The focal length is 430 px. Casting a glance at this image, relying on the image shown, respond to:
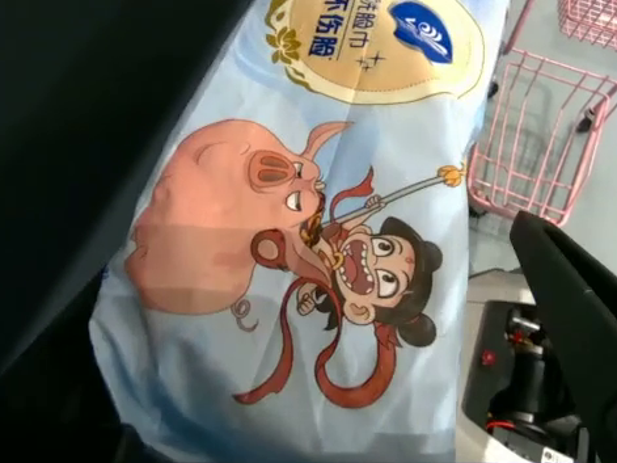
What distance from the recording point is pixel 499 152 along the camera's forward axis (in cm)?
132.8

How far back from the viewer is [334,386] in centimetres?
7.3

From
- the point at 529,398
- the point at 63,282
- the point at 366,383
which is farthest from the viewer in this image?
the point at 529,398

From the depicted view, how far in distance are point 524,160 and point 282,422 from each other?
1.448m

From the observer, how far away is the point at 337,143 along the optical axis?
9.3cm

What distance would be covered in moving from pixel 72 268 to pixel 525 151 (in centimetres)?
141.0

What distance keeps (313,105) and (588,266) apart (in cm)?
7.4

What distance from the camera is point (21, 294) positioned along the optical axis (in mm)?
201

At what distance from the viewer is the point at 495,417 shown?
829mm

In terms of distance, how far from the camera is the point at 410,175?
87 mm

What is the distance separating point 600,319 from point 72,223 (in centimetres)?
22.2

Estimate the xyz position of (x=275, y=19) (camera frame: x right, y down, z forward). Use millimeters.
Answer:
(-9, -56, 115)

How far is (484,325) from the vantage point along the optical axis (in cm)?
89.9

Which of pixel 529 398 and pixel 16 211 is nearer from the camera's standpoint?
pixel 16 211

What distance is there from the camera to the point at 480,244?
1.194 metres

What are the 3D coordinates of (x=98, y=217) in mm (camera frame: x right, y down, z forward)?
(-106, -7, 219)

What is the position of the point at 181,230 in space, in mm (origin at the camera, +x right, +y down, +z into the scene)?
(-26, 0, 88)

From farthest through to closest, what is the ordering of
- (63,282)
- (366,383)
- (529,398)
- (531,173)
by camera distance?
(531,173) → (529,398) → (63,282) → (366,383)

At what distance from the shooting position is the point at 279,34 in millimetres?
112

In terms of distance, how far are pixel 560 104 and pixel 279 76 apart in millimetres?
1583

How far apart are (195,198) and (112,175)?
0.533ft

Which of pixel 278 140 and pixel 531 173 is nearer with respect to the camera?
pixel 278 140

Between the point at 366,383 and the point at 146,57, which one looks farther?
the point at 146,57
